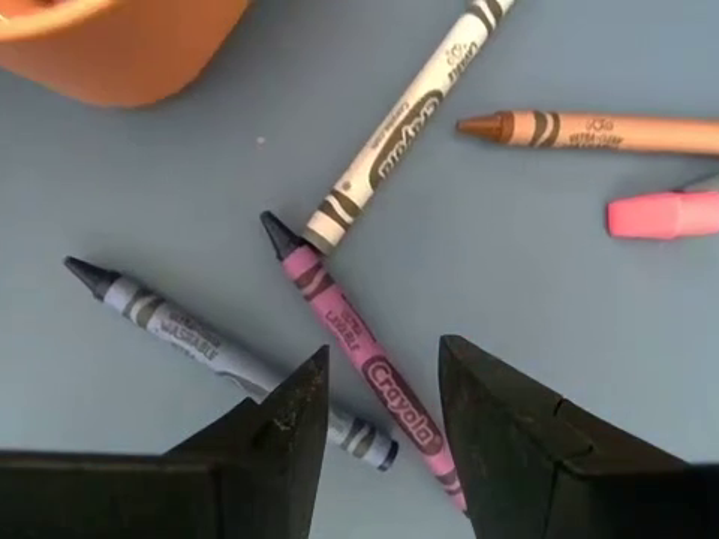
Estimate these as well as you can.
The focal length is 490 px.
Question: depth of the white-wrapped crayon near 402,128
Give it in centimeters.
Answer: 11.9 cm

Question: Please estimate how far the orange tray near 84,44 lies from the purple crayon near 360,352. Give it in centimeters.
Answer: 8.5 cm

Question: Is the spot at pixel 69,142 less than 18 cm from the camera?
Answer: Yes

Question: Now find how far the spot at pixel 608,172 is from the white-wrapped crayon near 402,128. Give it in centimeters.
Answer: 5.9 cm

